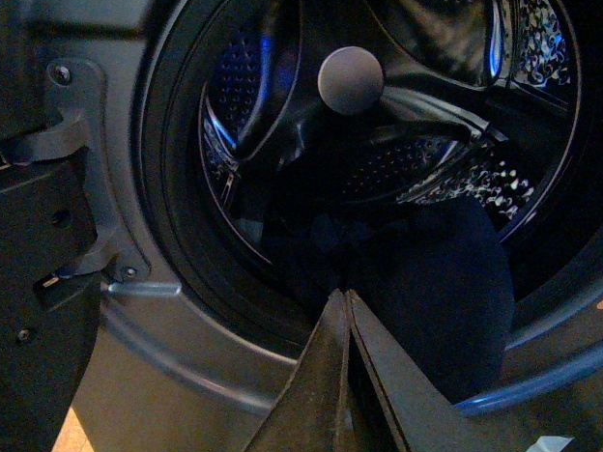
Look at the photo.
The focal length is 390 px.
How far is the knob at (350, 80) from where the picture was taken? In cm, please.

63.7 cm

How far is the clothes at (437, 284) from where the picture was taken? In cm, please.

32.3 cm

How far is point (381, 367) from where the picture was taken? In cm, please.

7.0 cm

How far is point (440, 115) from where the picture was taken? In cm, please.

68.9 cm

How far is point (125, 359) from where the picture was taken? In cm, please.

32.2 cm

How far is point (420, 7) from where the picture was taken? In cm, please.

59.2 cm

